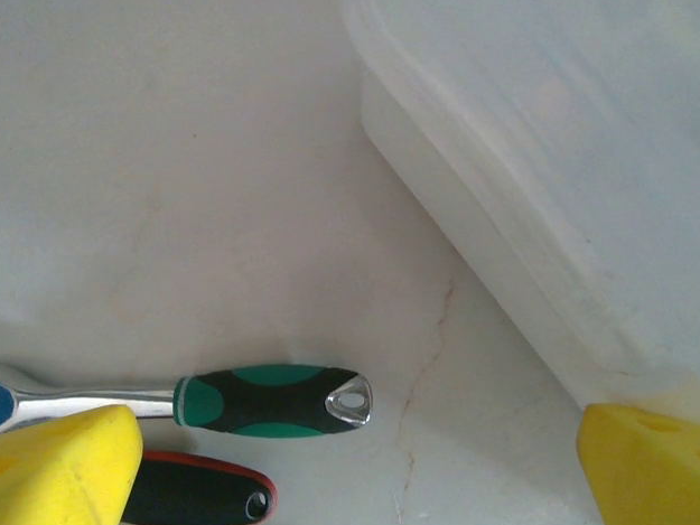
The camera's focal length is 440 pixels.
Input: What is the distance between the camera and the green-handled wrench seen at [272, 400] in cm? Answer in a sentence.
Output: In camera coordinates, the green-handled wrench seen at [272, 400] has a depth of 14.3 centimetres.
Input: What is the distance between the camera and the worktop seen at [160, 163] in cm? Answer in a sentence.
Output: In camera coordinates, the worktop seen at [160, 163] has a depth of 16.1 centimetres.
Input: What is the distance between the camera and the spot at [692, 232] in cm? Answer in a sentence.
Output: In camera coordinates, the spot at [692, 232] has a depth of 16.3 centimetres.
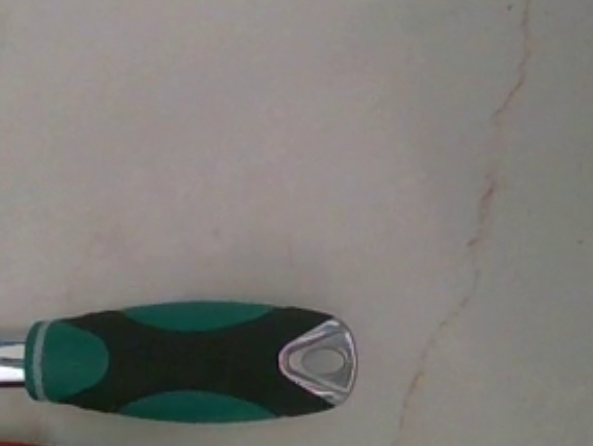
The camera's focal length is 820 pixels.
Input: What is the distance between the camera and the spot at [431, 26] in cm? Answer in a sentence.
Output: In camera coordinates, the spot at [431, 26] has a depth of 18.2 centimetres.
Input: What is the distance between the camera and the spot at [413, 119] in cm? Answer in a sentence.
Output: In camera coordinates, the spot at [413, 119] has a depth of 18.0 centimetres.
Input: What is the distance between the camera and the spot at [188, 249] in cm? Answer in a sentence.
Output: In camera coordinates, the spot at [188, 249] has a depth of 17.6 centimetres.
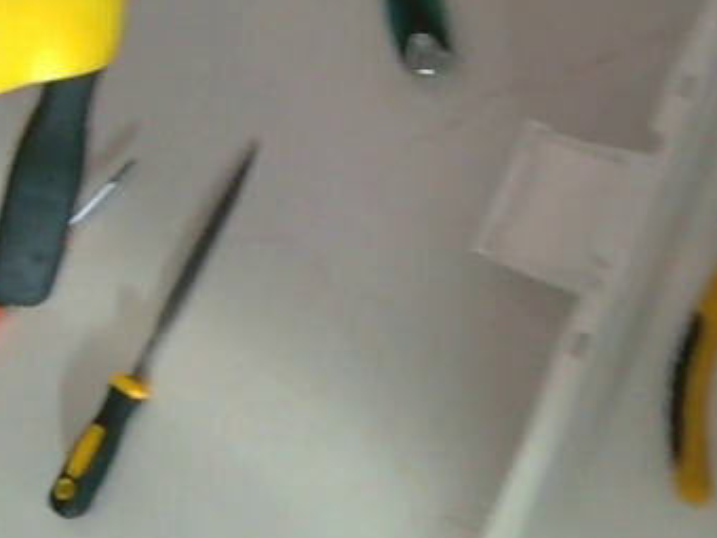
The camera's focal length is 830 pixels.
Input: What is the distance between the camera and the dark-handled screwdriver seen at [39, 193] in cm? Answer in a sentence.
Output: In camera coordinates, the dark-handled screwdriver seen at [39, 193] has a depth of 15.4 centimetres.
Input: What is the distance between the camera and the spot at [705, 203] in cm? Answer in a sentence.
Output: In camera coordinates, the spot at [705, 203] has a depth of 28.9 centimetres.
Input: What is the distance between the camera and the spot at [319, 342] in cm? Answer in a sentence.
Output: In camera coordinates, the spot at [319, 342] has a depth of 33.5 centimetres.
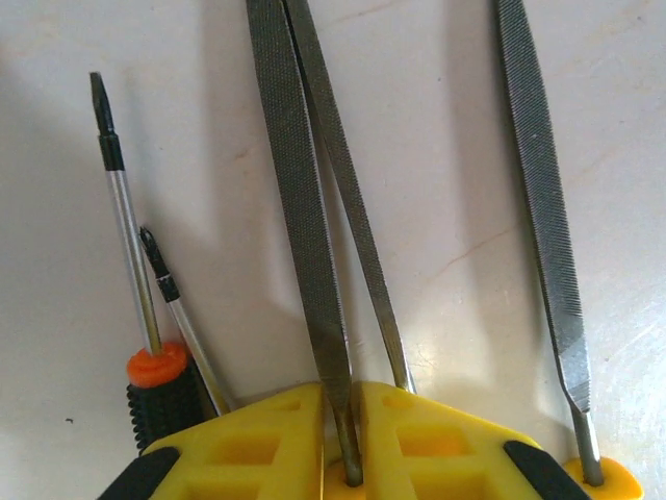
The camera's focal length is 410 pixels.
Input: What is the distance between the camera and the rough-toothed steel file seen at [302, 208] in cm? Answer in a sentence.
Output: In camera coordinates, the rough-toothed steel file seen at [302, 208] has a depth of 7.4 centimetres.
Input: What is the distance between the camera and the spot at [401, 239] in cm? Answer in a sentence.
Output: In camera coordinates, the spot at [401, 239] has a depth of 7.8 centimetres.
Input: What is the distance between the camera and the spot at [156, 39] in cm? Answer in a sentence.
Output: In camera coordinates, the spot at [156, 39] has a depth of 6.5 centimetres.
